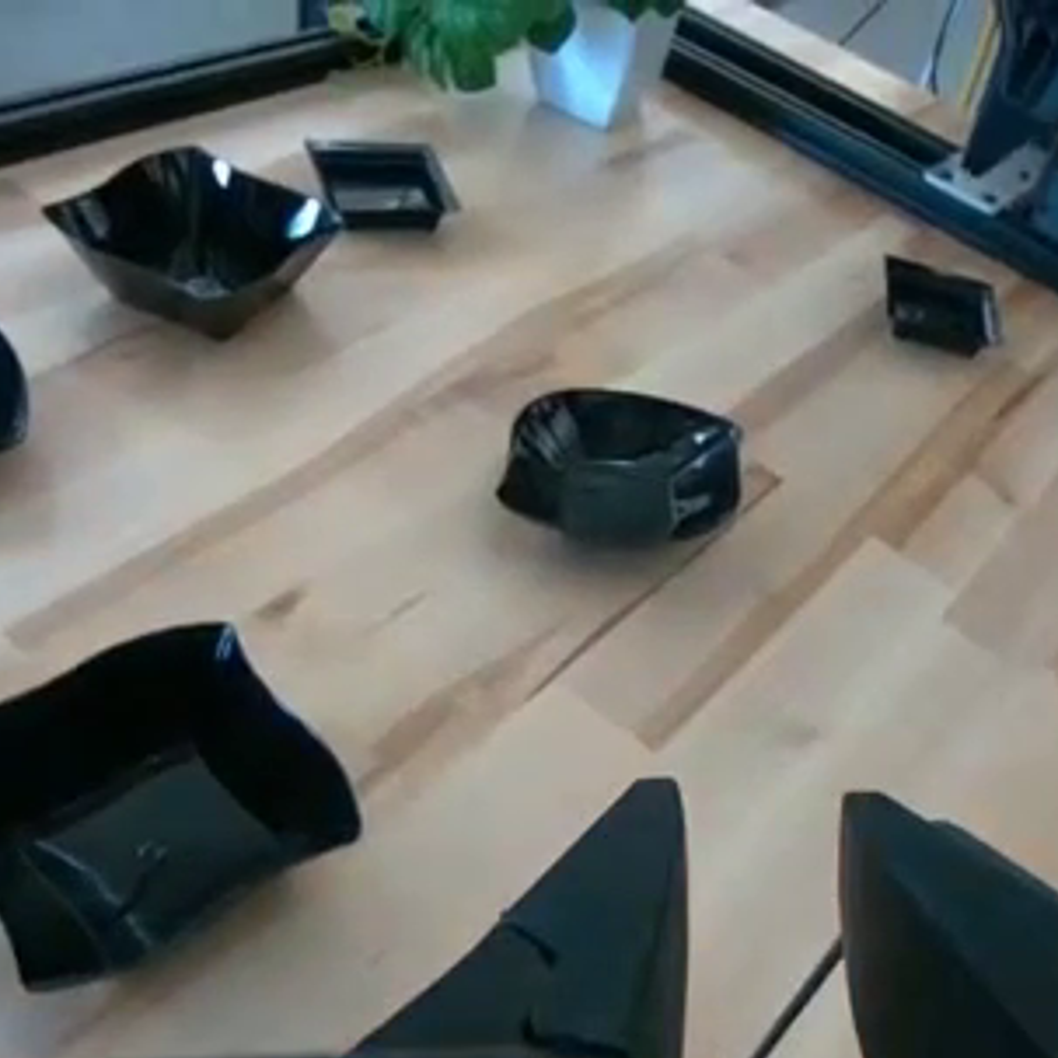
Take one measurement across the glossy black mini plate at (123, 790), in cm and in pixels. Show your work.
True span ~ 7.7 cm
Edge pixels: (65, 676), (206, 921)
Span in the image = sqrt((206 - 65)**2 + (921 - 676)**2) = 283 px
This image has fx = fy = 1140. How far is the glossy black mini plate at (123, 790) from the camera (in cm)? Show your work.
Distance from the camera = focal length * true span / span in the image = 1140 * 7.7 / 283 = 31.0 cm
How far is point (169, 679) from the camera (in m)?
0.322
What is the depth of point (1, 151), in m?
0.499
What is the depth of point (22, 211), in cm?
48.5
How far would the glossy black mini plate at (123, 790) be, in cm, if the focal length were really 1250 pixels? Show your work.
Distance from the camera = focal length * true span / span in the image = 1250 * 7.7 / 283 = 34.0 cm
